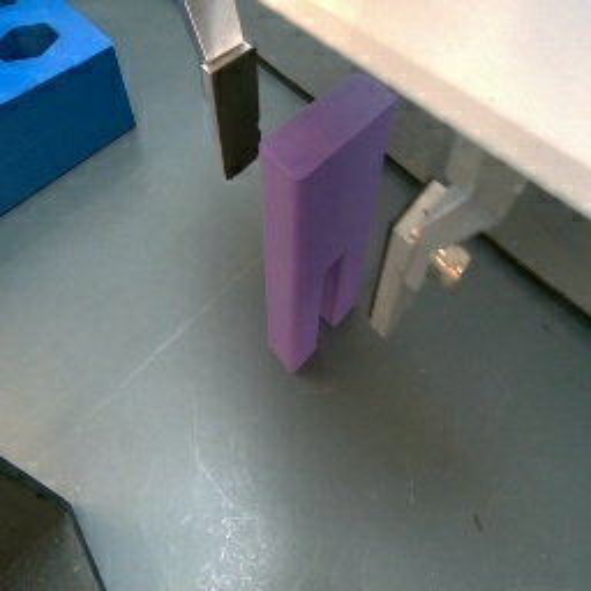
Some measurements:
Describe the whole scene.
Two metal gripper fingers are positioned on either side of an upright purple block with a notch at the bottom. The surface below is grey and scratched, with a blue block with holes in its top at the upper left and a dark object in the lower left corner. A pale, flat panel cuts across the upper right.
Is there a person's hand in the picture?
No, there is no hand in view.
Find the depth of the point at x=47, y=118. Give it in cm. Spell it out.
Twenty-four centimetres
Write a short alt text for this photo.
A purple block with a slot in its lower end stands between two metal gripper fingers above a grey surface.
